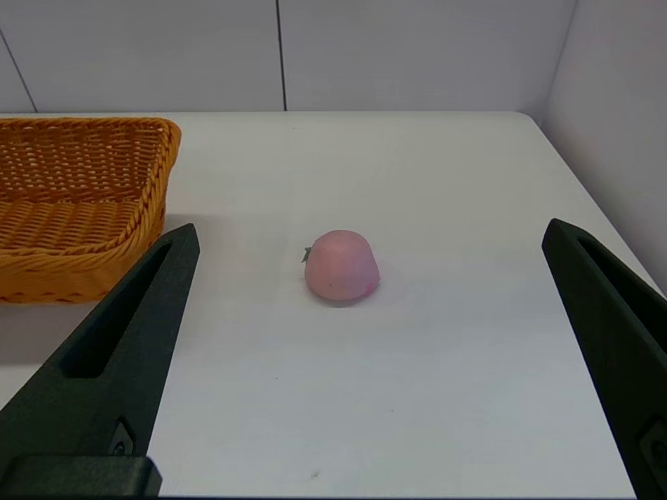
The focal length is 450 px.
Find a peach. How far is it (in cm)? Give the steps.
Location: (341, 266)
Edges: (306, 282), (373, 254)
Size in the image = sqrt((373 - 306)^2 + (282 - 254)^2) = 73 px
Real size ≈ 5.9 cm
Depth = focal length * real size / size in the image = 450 * 5.9 / 73 = 36.4 cm
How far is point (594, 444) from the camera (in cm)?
28.1
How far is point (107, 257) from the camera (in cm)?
31.8
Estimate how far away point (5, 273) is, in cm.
32.3
